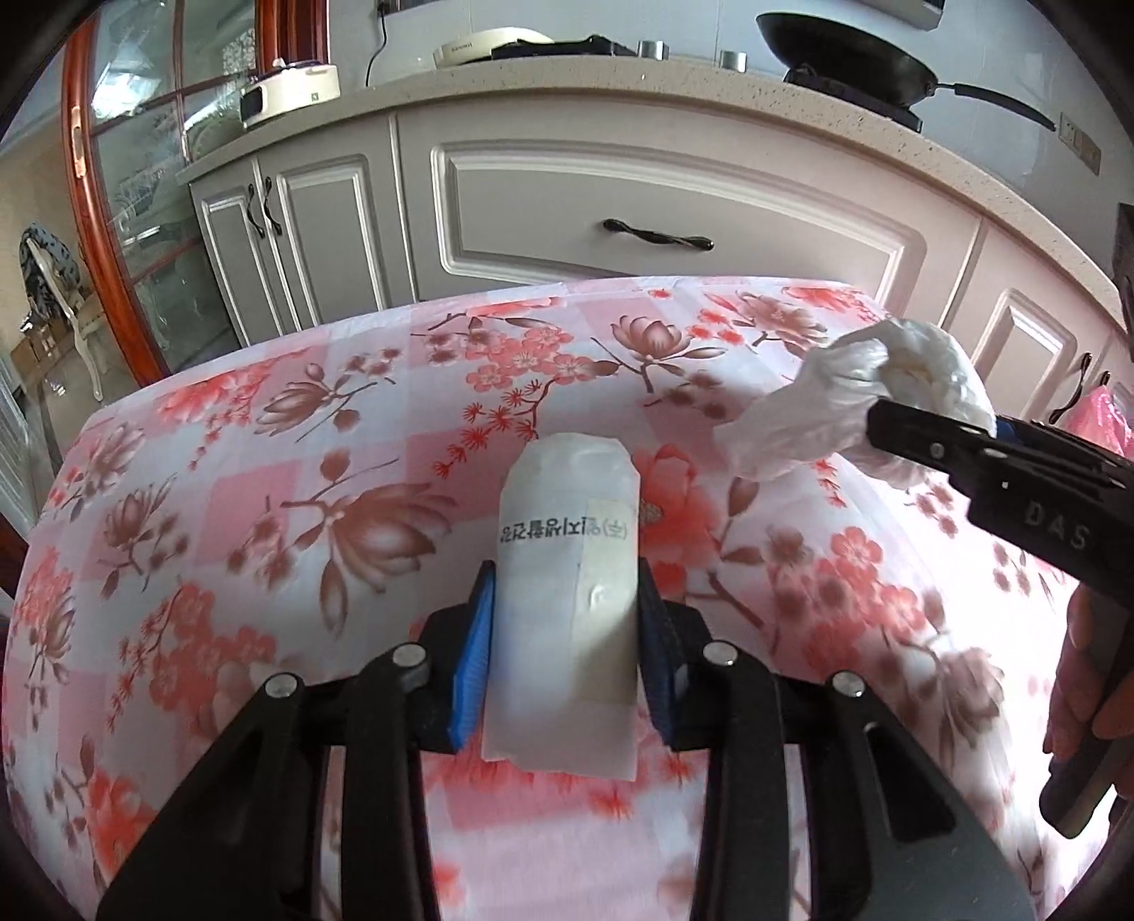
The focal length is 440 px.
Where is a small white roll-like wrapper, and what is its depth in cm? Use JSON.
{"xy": [560, 701], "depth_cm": 8.8}
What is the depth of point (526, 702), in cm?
8.9
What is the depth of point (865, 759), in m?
0.04
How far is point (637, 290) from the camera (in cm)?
31.1
